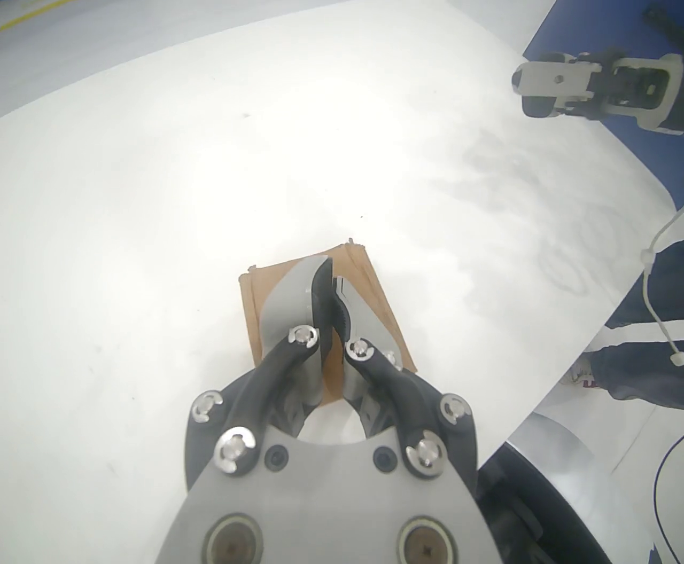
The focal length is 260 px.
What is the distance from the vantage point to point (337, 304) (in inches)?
4.72

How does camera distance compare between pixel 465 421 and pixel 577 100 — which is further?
pixel 577 100

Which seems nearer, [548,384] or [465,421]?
[465,421]

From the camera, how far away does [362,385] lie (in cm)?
8.6

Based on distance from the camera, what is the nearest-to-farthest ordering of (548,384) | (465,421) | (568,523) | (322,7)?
(465,421) < (548,384) < (322,7) < (568,523)

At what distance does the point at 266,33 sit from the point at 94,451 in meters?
0.52

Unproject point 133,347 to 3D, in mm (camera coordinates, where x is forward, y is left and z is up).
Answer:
(200, 161, -54)

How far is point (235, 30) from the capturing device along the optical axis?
1.140ft

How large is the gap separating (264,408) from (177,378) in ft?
0.54

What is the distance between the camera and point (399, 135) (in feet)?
1.01

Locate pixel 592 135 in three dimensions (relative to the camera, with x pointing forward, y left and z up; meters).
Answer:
(0.343, -0.384, 0.216)

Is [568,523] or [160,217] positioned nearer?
[160,217]

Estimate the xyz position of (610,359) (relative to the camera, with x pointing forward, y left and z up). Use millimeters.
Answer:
(747, -887, -248)

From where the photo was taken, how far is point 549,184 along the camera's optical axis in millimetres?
298

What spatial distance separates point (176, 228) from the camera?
0.24 metres

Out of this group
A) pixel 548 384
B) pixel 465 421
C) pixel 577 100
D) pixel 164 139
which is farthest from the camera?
pixel 164 139

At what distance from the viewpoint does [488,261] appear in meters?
0.25

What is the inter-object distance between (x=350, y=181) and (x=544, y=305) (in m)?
0.23

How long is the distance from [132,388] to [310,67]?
1.402ft

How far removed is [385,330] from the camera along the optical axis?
0.10 meters

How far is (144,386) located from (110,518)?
9.1cm

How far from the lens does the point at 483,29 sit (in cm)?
41.5

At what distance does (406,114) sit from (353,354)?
0.35 m
